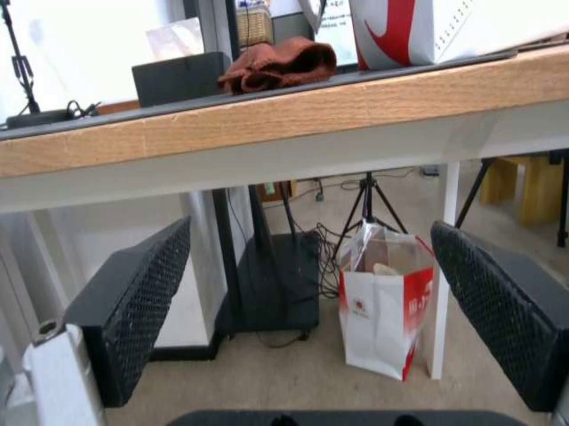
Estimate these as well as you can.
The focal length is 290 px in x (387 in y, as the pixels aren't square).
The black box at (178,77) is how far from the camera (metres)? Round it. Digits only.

0.71

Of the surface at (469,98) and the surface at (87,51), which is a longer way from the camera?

surface at (87,51)

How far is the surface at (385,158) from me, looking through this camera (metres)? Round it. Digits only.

0.22

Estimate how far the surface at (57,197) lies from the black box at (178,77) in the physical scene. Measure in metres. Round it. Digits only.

0.51

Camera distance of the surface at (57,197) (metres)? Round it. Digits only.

0.26

